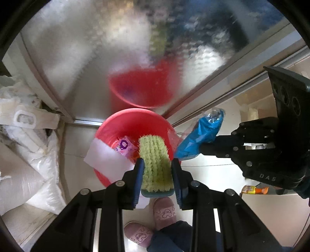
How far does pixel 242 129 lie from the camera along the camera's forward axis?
115 mm

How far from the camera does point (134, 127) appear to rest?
1.168 feet

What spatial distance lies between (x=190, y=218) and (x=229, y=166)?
1.349 ft

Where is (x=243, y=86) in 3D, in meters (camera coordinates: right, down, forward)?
(0.161, -0.082, 0.166)

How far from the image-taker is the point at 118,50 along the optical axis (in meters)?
0.122

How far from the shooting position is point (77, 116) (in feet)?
1.100

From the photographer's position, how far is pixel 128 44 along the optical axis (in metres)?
0.114

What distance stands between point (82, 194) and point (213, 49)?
7.72 inches

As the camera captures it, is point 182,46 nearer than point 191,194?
No

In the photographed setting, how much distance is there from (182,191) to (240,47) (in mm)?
174

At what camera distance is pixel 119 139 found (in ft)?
1.313

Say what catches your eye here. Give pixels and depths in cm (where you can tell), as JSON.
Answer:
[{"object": "white paper towel", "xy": [108, 160]}, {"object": "red bin", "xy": [133, 120], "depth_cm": 31.3}, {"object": "yellow-bristled scrub brush", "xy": [155, 158], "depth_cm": 11.4}, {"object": "steel cabinet door", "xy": [97, 58], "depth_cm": 12.8}, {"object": "blue wrapper", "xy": [199, 139], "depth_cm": 12.0}]

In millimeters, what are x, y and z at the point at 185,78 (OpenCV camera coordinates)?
(49, -87, 182)

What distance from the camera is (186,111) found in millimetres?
310

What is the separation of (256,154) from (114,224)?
0.361 feet

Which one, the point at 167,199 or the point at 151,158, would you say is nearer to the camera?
the point at 151,158

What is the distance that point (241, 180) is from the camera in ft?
2.197

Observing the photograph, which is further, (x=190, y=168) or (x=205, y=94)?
(x=190, y=168)
